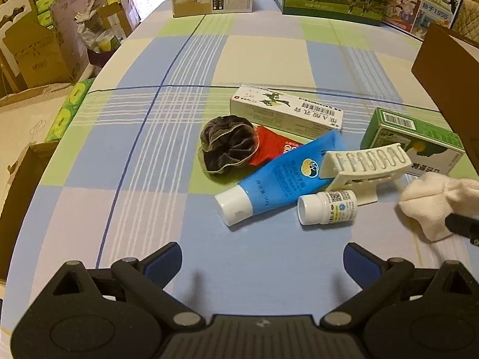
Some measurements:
[request] Is the small white bottle wider than 1.3 centimeters across? Answer in JSON.
[reply] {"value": true}
[request] Moving the green carton seen at x=434, y=149 toward the small white bottle: is that a move to the left or to the right in this view? Answer in JSON.
[reply] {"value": "left"}
[request] I'm trying to figure out the layout here. Is the white cap seen at x=236, y=208 on the left or the right of the small white bottle in the photo? Answer in JSON.
[reply] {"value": "left"}
[request] To get to the green carton seen at x=434, y=149, must the red packet move right or left in the picture? Answer in JSON.
[reply] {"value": "right"}
[request] Is the white cap seen at x=236, y=208 narrow enough for gripper fingers that max out at 1 centimeter? Answer in JSON.
[reply] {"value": false}
[request] For reaching the small white bottle, does the green carton seen at x=434, y=149 go up or down in the picture? Answer in JSON.
[reply] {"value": "down"}
